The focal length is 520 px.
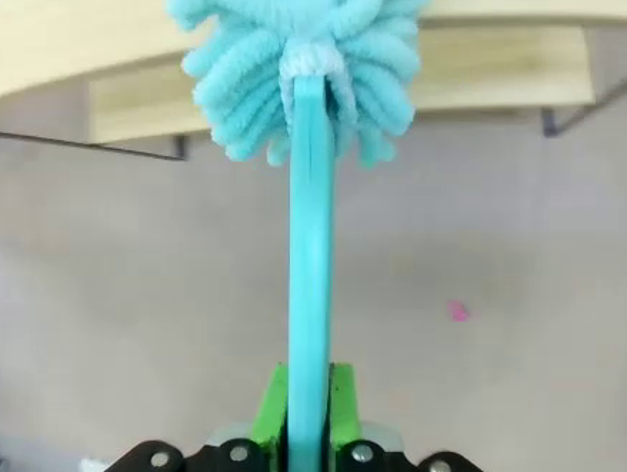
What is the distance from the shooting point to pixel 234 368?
566mm

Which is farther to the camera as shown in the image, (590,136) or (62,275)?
(62,275)

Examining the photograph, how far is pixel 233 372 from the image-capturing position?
1.862ft

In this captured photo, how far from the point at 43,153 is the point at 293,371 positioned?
618 mm

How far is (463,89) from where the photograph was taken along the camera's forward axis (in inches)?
13.15

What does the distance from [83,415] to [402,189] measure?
0.51 m

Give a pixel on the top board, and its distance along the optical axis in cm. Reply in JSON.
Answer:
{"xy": [49, 16], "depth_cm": 20.3}

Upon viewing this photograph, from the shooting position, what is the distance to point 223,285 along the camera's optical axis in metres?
0.56

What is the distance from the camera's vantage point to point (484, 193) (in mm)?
490

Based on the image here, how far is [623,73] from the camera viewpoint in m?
0.45

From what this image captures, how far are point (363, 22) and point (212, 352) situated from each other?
49.9 centimetres

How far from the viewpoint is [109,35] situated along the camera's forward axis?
19.5 cm

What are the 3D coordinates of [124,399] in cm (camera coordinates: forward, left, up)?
(60.7, 23.9, -21.0)

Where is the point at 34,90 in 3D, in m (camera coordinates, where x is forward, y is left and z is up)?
(0.215, 0.132, 0.070)

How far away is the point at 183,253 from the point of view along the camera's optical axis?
56.9 centimetres

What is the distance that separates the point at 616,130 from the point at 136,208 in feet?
1.75

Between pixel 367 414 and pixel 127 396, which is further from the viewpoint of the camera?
pixel 127 396

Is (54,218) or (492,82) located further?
(54,218)
